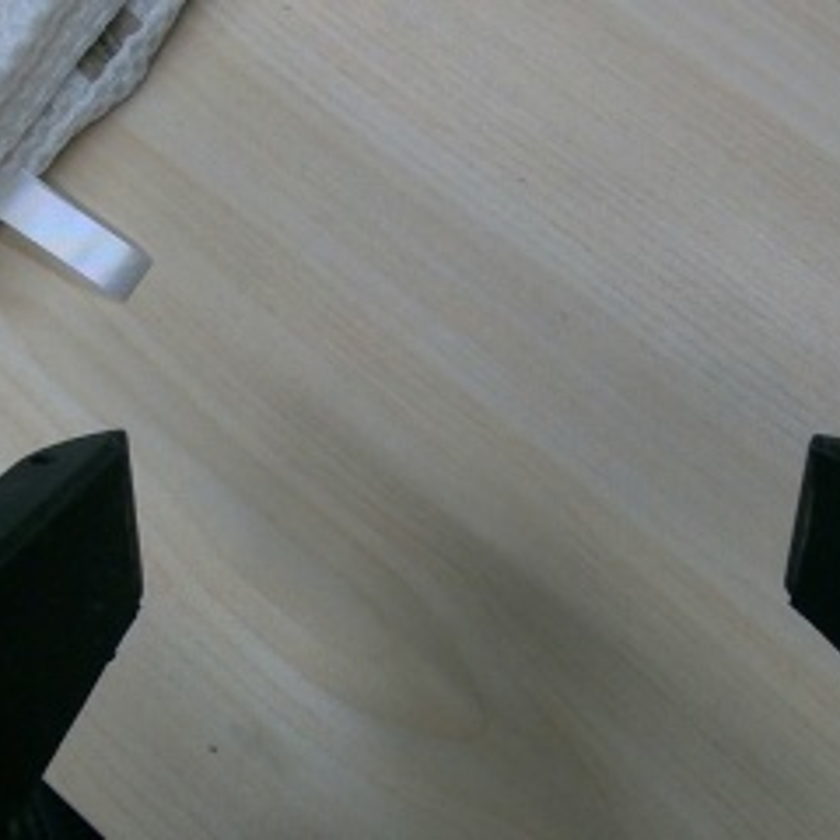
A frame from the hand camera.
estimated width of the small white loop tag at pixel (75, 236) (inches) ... 0.4
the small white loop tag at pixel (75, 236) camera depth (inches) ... 6.0
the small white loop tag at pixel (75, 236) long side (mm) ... 31
